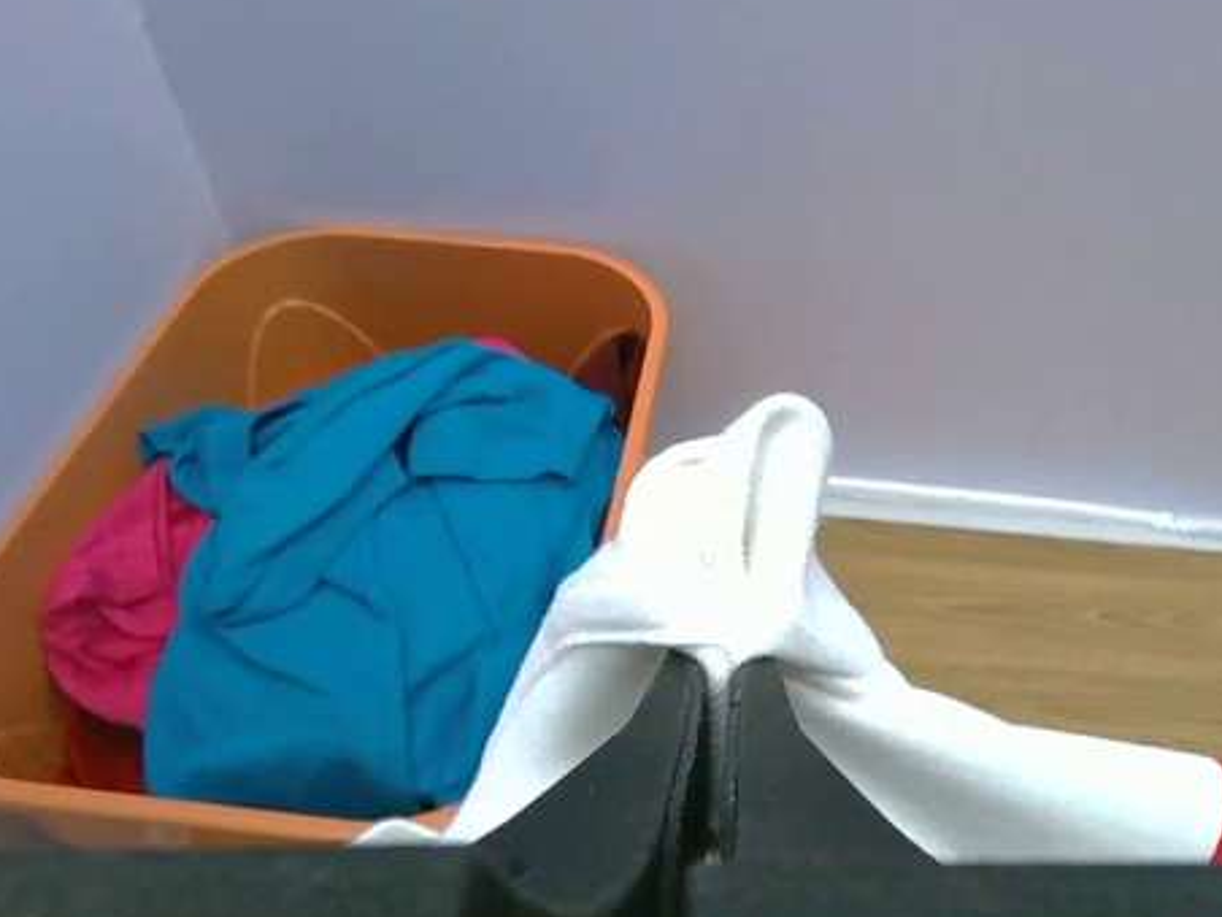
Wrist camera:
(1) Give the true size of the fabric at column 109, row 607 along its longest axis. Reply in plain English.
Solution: Somewhere around 12.9 centimetres.
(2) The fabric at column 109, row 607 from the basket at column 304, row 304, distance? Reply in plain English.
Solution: Around 23.3 centimetres.
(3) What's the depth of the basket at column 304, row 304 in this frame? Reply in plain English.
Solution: About 65.3 centimetres from the camera.
